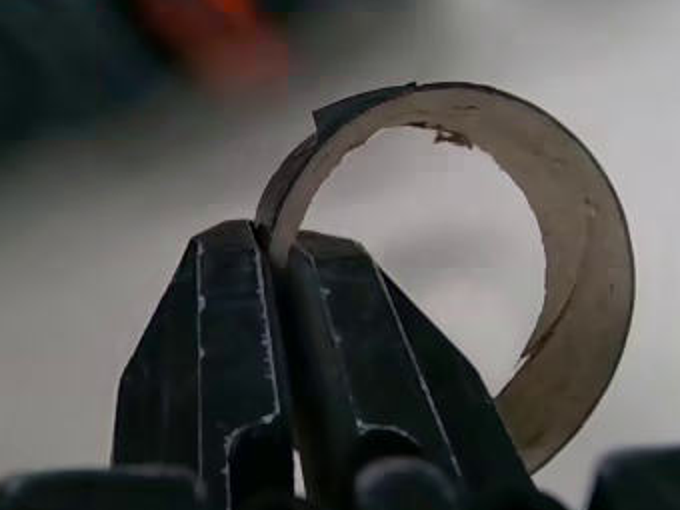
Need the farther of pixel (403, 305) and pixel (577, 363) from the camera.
pixel (577, 363)
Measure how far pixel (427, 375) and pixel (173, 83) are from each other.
8.3 cm
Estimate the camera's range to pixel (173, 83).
13.6 cm
